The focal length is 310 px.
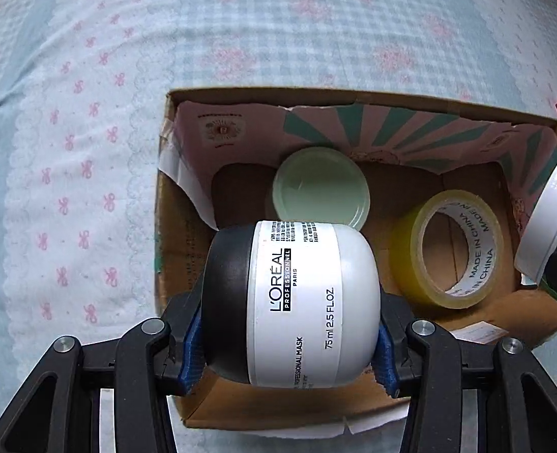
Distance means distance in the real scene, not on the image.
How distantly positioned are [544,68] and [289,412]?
2.229ft

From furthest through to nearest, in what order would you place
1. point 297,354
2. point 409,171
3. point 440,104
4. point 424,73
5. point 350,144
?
1. point 424,73
2. point 409,171
3. point 350,144
4. point 440,104
5. point 297,354

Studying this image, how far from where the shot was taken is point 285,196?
0.226m

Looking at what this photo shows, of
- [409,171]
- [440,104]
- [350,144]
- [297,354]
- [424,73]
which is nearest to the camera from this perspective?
[297,354]

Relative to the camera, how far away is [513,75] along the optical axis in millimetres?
363

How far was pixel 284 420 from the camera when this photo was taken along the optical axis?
0.144 meters

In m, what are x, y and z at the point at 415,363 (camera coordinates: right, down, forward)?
(0.036, 0.038, 0.074)

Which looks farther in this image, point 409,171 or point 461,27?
point 461,27

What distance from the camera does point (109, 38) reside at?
0.293m

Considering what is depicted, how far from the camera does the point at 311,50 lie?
31.8cm

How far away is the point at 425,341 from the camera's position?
7.6 centimetres

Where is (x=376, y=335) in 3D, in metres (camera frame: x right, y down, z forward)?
(0.030, 0.034, 0.090)

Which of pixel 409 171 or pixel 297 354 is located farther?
pixel 409 171

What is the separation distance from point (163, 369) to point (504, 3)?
0.770 metres

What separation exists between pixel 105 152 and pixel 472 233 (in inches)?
14.79

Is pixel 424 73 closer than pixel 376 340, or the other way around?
pixel 376 340

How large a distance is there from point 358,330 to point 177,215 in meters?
0.129

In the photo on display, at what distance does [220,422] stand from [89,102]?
12.83 inches

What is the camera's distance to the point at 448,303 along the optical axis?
23.2 centimetres

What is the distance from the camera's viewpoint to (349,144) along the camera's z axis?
237mm

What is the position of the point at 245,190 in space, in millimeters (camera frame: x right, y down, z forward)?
(-27, -30, 263)

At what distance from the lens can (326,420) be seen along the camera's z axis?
14.5cm

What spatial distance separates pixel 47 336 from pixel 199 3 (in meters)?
0.419
